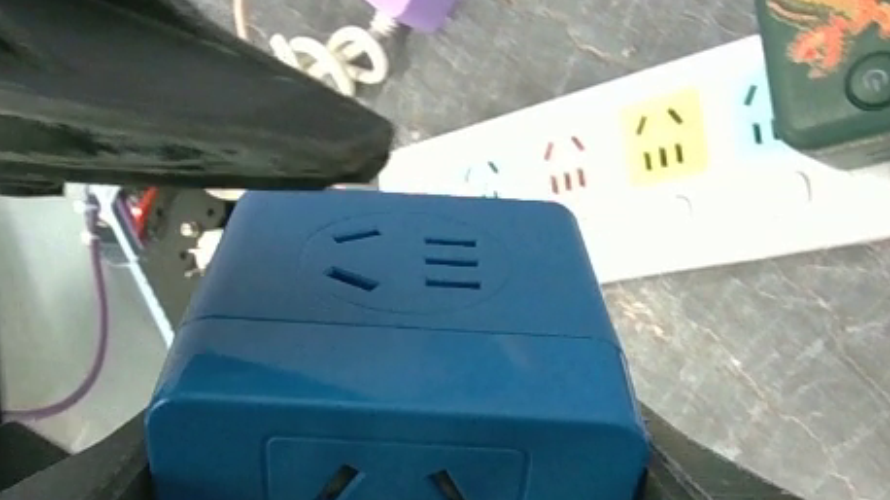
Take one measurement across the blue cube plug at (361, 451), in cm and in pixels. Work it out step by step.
Actual size ≈ 5.8 cm
Edges: (149, 440), (643, 466)
Size in the image = √((643 − 149)² + (466 − 440)²) = 495 px
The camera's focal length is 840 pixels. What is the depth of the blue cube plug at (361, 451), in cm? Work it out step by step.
Distance = focal length × actual size / size in the image = 840 × 5.8 / 495 = 9.8 cm
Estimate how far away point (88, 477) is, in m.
0.10
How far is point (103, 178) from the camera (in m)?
0.09
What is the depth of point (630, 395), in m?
0.10
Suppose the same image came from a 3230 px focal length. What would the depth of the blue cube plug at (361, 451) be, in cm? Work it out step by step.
Distance = focal length × actual size / size in the image = 3230 × 5.8 / 495 = 37.8 cm
